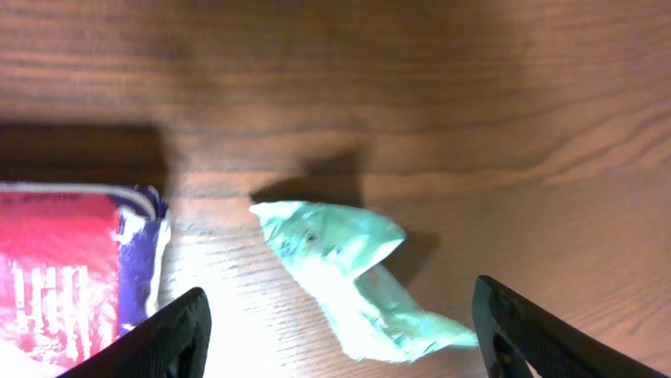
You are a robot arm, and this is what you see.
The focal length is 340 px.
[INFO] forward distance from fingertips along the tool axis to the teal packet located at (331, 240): 6.2 cm
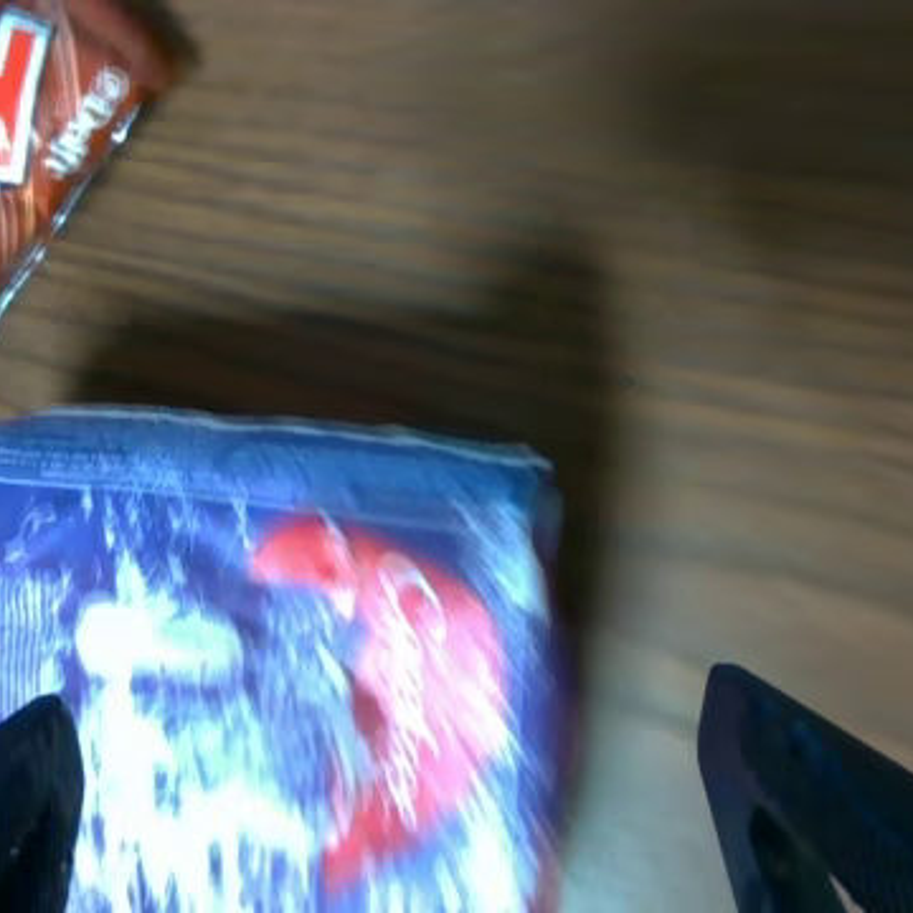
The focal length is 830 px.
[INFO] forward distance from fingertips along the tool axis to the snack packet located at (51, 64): 10.5 cm
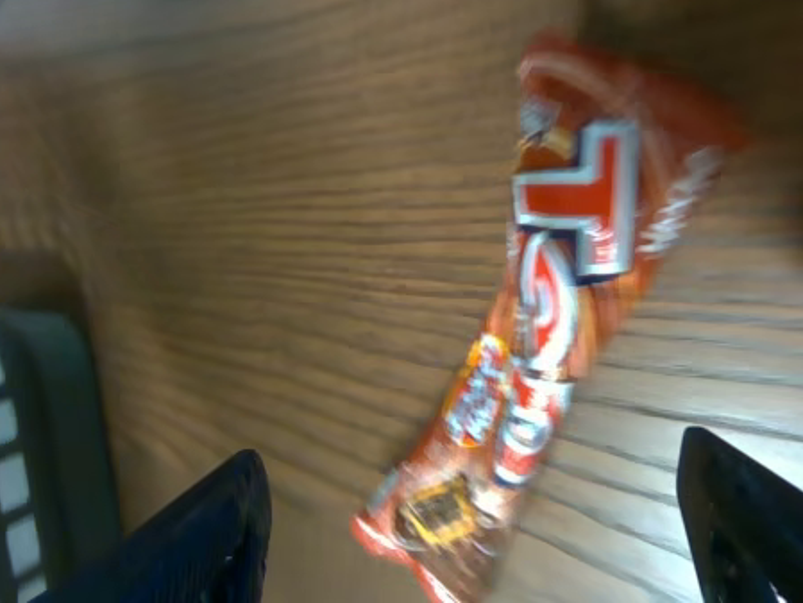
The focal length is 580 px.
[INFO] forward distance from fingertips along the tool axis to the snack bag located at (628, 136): 4.5 cm
